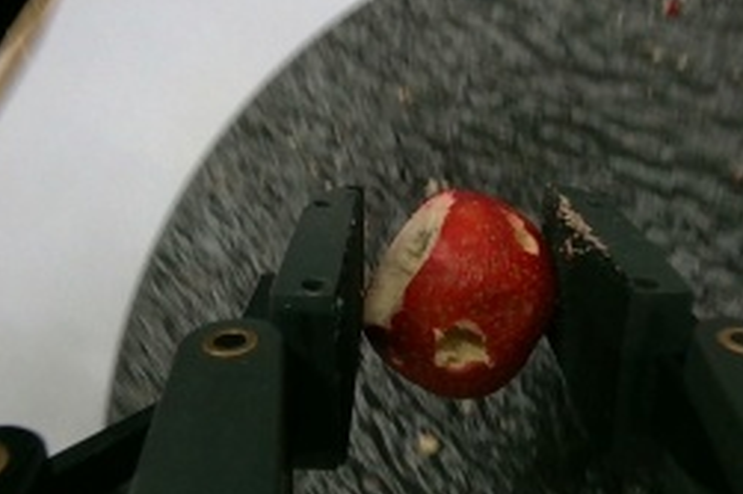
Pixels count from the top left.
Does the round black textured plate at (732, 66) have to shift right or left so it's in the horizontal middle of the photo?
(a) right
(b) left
(b) left
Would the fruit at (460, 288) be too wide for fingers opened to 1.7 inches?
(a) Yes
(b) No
(b) No
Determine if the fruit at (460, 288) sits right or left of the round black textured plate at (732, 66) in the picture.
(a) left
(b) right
(a) left
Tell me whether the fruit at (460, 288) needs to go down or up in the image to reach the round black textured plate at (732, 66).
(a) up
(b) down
(a) up
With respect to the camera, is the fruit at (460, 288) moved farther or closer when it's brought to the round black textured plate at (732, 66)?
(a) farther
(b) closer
(a) farther
